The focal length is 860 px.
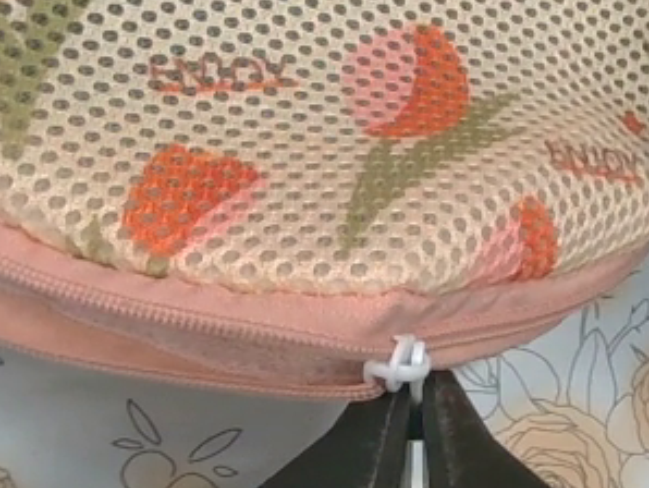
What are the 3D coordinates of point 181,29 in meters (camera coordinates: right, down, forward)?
(-0.022, -0.034, 0.142)

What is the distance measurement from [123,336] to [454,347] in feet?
0.167

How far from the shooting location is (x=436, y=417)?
11.5 centimetres

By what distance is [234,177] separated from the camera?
131 millimetres

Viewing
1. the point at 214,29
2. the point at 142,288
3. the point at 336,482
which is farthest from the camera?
the point at 214,29

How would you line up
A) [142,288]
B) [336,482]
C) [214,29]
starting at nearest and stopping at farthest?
1. [336,482]
2. [142,288]
3. [214,29]

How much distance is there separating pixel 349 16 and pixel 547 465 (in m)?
0.106

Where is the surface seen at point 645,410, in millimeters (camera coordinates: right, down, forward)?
(75, 39, 192)

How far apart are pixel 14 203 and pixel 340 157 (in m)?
0.048

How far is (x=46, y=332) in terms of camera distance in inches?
5.18

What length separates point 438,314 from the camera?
0.421ft

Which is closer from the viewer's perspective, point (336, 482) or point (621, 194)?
point (336, 482)

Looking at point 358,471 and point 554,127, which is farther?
point 554,127

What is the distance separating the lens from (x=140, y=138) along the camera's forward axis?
131mm

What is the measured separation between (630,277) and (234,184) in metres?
0.109

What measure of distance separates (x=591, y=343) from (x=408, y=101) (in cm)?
8.1

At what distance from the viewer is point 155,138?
5.20 inches

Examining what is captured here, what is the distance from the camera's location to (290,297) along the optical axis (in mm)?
123

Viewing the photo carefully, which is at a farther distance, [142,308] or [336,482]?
[142,308]

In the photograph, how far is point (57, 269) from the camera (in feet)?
0.399

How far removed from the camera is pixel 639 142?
146mm

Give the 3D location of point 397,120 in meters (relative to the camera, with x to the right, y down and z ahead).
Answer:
(0.012, -0.020, 0.142)

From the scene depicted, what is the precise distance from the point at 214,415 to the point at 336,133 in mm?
65
